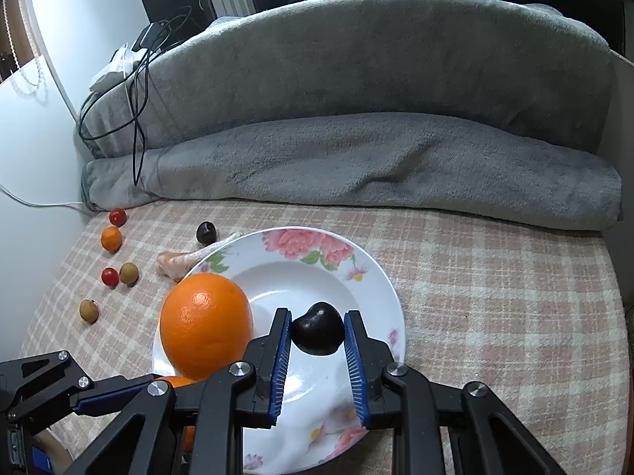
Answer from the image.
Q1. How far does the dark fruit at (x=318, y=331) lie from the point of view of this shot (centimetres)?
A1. 11.0 cm

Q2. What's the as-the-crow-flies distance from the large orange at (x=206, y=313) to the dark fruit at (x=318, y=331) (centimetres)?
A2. 7.1 cm

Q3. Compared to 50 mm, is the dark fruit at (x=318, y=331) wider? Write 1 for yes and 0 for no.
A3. 0

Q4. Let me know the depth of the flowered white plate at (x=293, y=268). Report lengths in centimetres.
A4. 20.8 cm

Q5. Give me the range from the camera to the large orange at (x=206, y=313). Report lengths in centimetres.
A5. 14.3 cm

